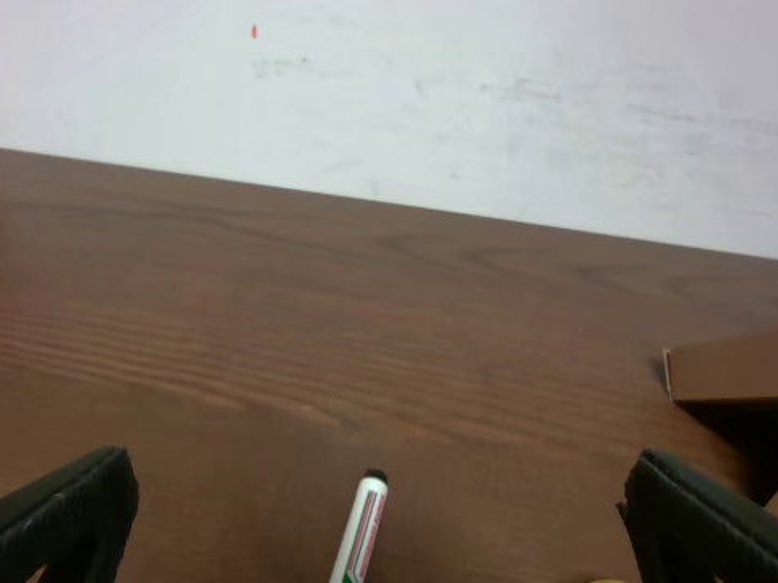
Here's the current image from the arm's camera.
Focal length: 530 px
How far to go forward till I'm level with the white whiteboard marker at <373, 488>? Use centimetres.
Around 12.7 cm.
